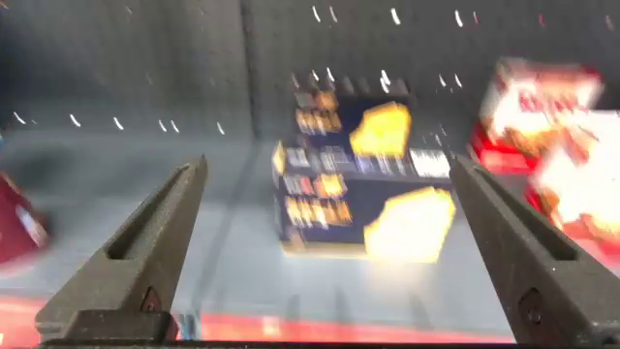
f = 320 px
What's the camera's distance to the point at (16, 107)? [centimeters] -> 50.2 cm
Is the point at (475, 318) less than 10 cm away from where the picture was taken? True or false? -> False
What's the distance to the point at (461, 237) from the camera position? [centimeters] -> 36.4 cm
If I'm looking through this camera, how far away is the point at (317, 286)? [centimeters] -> 31.1 cm
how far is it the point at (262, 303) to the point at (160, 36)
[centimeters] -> 37.5 cm
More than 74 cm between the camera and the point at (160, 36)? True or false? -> False
